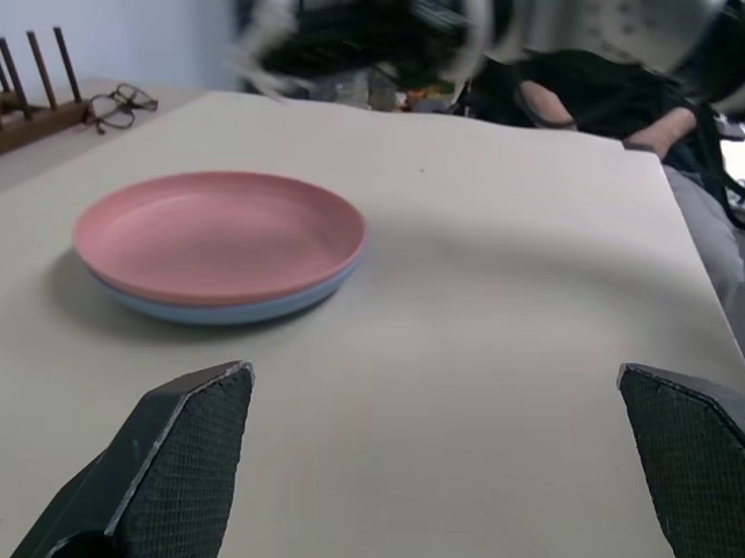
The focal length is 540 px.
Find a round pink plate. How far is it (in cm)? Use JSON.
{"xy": [210, 237], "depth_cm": 39.1}
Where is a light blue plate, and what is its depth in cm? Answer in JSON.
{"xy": [258, 312], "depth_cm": 30.2}
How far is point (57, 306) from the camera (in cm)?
33.0
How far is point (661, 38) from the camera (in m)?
0.289
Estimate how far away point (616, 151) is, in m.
0.635
